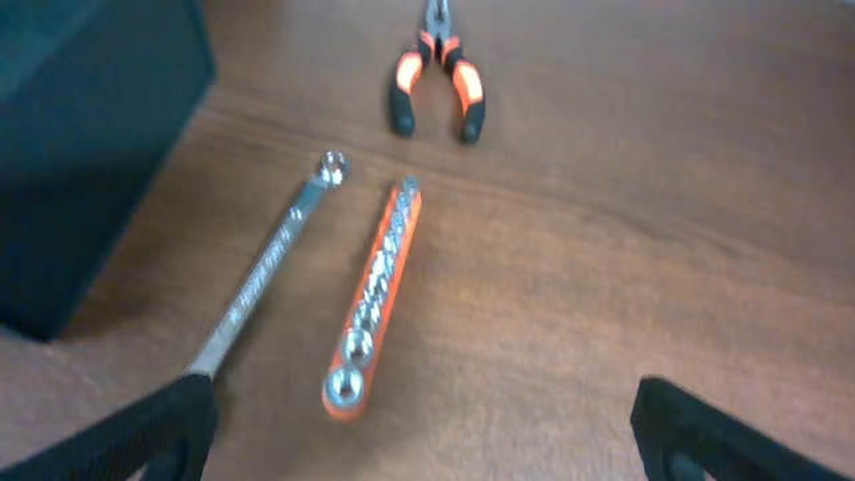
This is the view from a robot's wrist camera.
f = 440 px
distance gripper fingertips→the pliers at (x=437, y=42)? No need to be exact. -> The gap from the gripper tips to the pliers at (x=437, y=42) is around 28 cm.
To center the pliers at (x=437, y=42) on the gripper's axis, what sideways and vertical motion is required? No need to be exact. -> The alignment correction needed for the pliers at (x=437, y=42) in the tool frame is 1 cm right and 7 cm up.
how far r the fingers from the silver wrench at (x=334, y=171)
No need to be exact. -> Measured at the fingertips, my distance to the silver wrench at (x=334, y=171) is 18 cm.
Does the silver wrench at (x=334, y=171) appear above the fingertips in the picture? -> Yes.
